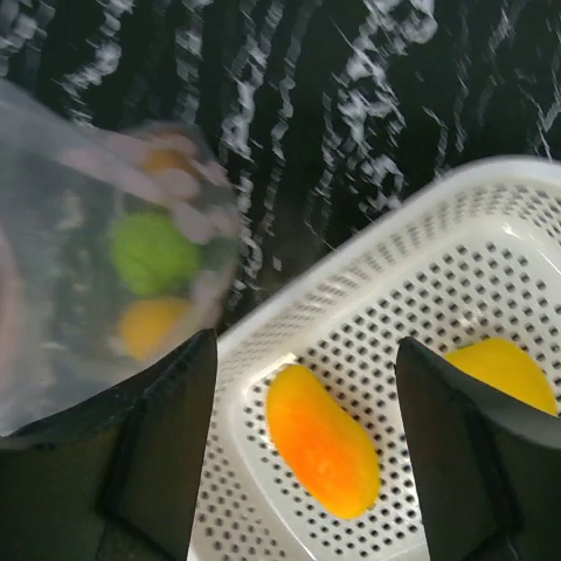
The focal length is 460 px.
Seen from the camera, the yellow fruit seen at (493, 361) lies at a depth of 11.6 inches.
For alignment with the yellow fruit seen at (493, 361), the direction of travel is right.
